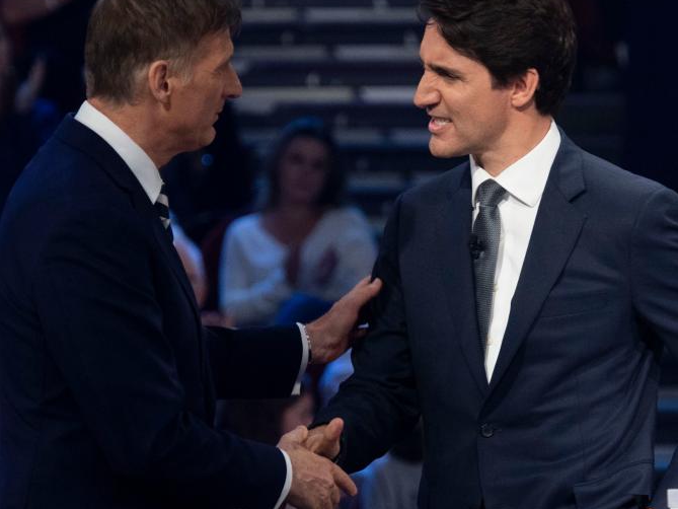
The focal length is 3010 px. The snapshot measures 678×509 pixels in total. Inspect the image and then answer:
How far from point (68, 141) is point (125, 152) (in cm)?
10

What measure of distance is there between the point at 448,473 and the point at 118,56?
3.00 ft

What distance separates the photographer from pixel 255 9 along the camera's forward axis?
15941mm

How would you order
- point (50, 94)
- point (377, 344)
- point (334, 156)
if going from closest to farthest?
point (377, 344) < point (334, 156) < point (50, 94)

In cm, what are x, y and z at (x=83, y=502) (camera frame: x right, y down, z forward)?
(-41, 40, 482)

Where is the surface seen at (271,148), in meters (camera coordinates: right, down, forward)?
(-0.26, -0.40, 11.34)

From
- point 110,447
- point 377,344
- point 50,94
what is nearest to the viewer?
point 110,447

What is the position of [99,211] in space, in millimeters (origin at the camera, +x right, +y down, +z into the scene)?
(-383, -69, 4833)

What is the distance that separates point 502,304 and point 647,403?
0.31 meters

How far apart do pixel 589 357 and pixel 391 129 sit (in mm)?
9781

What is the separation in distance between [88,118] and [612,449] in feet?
3.43

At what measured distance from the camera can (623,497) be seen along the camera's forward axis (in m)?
5.03

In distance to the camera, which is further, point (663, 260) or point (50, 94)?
point (50, 94)

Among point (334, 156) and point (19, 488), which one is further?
point (334, 156)

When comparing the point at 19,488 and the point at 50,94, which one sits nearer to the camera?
the point at 19,488

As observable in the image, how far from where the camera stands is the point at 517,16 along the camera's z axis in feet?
17.4

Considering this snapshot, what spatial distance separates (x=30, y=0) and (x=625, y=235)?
30.0 ft

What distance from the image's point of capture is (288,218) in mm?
11199

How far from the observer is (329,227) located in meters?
11.1

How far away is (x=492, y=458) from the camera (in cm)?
512

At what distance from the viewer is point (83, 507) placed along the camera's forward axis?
4.82m

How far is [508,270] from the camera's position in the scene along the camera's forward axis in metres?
5.33

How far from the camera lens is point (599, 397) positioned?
16.7 feet
